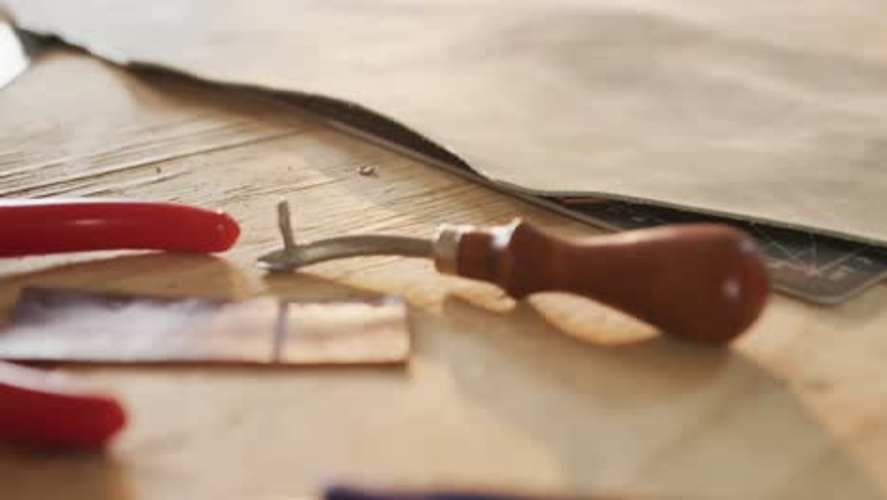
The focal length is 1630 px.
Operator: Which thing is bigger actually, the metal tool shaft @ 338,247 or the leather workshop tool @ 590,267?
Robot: leather workshop tool
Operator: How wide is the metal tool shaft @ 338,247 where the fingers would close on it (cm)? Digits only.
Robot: 0.6
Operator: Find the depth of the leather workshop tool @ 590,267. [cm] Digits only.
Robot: 42.9
